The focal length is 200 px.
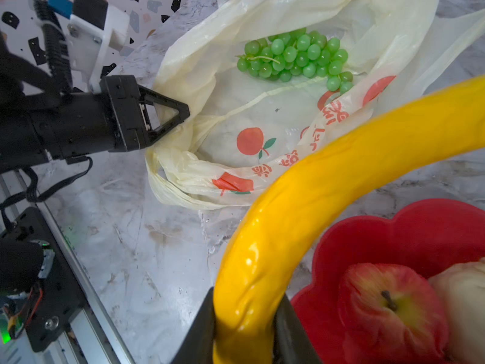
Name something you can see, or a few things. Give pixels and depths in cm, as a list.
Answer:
- red apple [390, 308]: 14.1 cm
- yellow banana [352, 176]: 6.8 cm
- red flower-shaped plate [431, 226]: 18.2 cm

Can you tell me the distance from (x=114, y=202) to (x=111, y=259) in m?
0.081

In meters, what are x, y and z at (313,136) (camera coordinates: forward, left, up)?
(0.220, -0.077, 0.046)

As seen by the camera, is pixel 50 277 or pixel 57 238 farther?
pixel 57 238

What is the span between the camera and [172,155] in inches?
10.02

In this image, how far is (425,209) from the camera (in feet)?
0.584

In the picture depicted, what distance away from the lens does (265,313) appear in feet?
0.228

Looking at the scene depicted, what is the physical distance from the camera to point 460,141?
0.068 m

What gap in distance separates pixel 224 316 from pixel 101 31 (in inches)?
9.63

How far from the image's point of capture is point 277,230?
0.067 m

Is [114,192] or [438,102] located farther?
[114,192]

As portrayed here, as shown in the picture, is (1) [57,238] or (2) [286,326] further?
(1) [57,238]

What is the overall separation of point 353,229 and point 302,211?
0.481ft

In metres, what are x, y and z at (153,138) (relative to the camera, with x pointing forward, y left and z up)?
(0.235, 0.101, 0.047)

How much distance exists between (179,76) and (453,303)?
1.096ft

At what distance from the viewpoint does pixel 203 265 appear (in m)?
0.251

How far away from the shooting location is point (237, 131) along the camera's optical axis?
12.41 inches

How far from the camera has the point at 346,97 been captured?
219 mm
